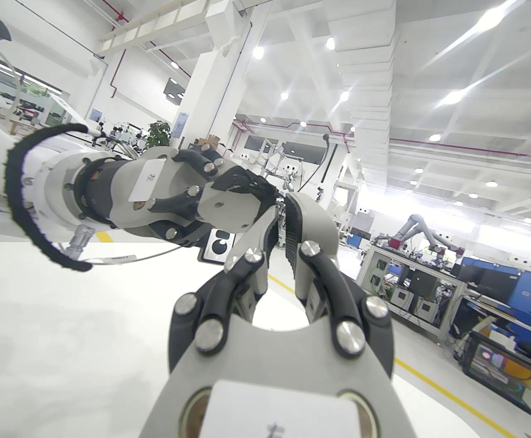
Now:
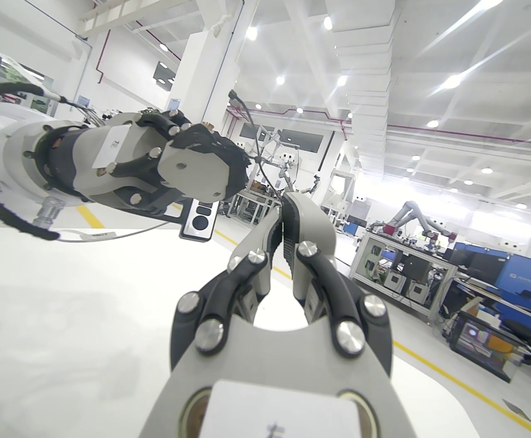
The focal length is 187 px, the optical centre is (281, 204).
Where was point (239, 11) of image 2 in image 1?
[247, 33]
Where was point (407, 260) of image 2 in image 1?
[414, 275]
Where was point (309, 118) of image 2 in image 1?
[312, 132]
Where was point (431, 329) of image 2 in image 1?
[442, 350]
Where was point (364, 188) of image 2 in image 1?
[368, 200]
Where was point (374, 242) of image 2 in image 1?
[380, 256]
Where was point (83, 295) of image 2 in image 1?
[93, 314]
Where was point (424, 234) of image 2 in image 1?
[430, 248]
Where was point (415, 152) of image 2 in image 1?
[418, 165]
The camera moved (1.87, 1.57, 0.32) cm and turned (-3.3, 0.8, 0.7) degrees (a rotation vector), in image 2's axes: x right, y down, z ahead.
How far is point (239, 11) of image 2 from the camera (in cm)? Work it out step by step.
In image 1: (247, 33)
Lens distortion: small
Without the rotation = (247, 33) rotated by (3.3, -0.8, -0.7) degrees = (240, 12)
Shift in x = 240 - 239 = 1 px, too small to triangulate
Estimated depth ~ 509.9 cm
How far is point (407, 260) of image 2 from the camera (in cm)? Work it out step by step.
In image 1: (414, 275)
Lens distortion: small
Without the rotation = (414, 275) rotated by (3.3, -0.8, -0.7) degrees = (408, 261)
Shift in x = 408 - 407 = 1 px, too small to triangulate
Estimated depth ~ 312.7 cm
